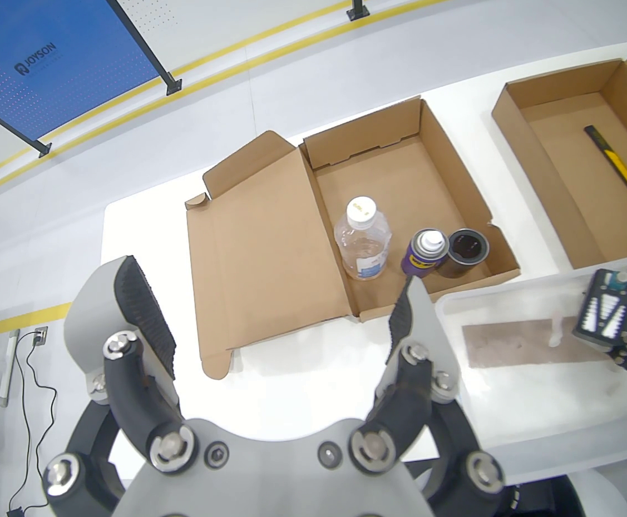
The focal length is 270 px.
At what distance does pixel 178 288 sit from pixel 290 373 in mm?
275

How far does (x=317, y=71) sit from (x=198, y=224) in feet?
5.62

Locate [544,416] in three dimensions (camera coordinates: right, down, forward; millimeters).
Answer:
(303, 205, 347)

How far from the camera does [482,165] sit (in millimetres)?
475

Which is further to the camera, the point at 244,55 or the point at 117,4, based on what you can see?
the point at 244,55

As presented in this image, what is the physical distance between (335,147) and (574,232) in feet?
1.24

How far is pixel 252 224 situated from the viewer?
0.47 metres

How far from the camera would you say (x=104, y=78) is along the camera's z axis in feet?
6.07

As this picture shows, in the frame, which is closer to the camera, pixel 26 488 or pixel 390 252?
pixel 390 252

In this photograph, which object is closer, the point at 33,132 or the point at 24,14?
the point at 24,14

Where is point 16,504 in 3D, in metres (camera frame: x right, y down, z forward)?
(-1.688, 1.422, 1.088)

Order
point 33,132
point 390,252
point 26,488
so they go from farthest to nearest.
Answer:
point 33,132 > point 26,488 > point 390,252

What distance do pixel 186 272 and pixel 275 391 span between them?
28.3 centimetres

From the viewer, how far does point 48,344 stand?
1.40 meters

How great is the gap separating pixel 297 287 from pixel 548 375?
1.177ft

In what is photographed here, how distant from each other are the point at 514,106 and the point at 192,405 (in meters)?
0.72

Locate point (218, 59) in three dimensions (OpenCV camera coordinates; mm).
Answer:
(-744, -1582, 2028)

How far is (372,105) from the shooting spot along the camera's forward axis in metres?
1.58

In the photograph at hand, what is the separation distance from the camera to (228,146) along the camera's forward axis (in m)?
1.68

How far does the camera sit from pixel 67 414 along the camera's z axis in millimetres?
1224

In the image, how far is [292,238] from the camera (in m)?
0.43

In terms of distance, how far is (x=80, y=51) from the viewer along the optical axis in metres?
1.62

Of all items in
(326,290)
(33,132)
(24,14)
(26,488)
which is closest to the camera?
(326,290)
